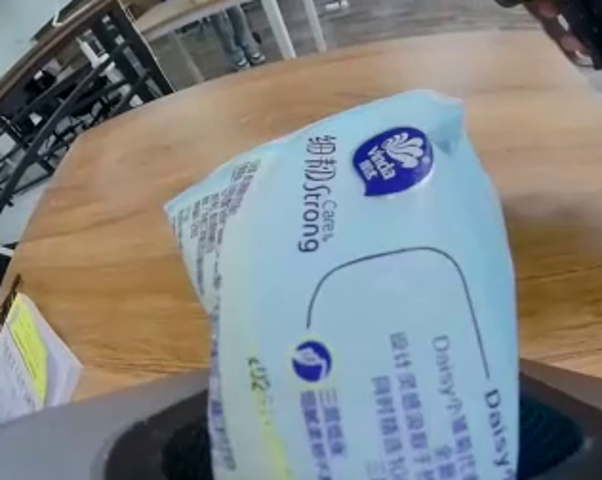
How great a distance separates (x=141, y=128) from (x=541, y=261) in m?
0.61

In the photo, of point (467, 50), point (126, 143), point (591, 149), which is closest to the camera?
point (591, 149)

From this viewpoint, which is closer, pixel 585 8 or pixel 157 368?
pixel 585 8

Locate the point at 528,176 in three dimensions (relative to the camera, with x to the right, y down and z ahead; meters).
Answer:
(0.204, -0.058, 0.204)

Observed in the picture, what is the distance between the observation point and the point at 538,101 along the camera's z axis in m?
0.23

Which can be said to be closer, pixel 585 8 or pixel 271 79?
pixel 585 8

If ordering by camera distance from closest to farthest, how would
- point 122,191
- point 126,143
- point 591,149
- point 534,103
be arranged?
point 591,149 < point 534,103 < point 122,191 < point 126,143

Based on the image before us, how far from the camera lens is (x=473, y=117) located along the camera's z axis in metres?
0.26

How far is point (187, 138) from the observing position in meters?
0.41

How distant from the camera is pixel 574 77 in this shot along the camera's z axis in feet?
0.76

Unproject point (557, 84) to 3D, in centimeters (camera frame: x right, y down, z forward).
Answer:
(30.9, -19.6, 23.6)

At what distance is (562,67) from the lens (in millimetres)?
243

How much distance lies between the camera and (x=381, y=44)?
380 mm

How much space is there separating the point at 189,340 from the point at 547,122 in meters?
0.41

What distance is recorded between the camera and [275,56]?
7.443 ft

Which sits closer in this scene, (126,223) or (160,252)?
(160,252)

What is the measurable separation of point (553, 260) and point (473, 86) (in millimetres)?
236

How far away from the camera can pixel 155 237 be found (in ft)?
1.07

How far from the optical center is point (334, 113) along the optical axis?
0.33m

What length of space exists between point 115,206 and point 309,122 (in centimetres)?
29.5

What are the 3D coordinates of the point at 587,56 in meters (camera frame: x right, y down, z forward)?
(0.151, -0.103, 0.089)

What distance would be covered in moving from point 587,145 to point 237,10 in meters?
2.66

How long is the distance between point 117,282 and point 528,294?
0.40 m
